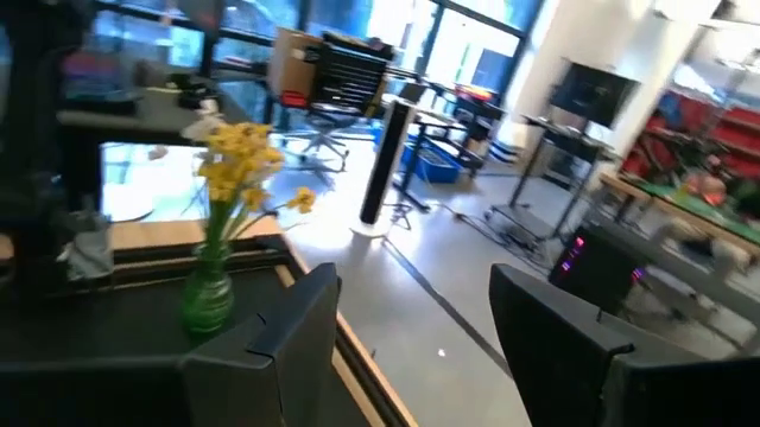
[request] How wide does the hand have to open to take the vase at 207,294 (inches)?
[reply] Probably around 2.4 inches.
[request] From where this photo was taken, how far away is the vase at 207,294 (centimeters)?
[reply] Close to 53.9 centimeters.
